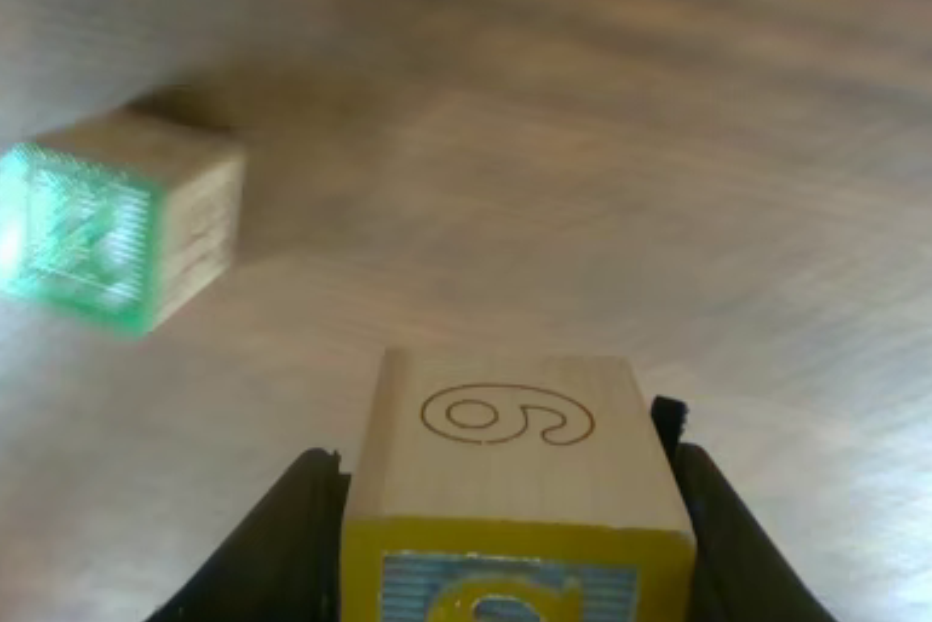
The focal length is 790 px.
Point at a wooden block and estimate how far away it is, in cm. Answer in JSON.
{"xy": [519, 536], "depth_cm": 6.8}
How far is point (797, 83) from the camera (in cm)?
13.7
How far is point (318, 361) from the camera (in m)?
0.173
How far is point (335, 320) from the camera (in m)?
0.169
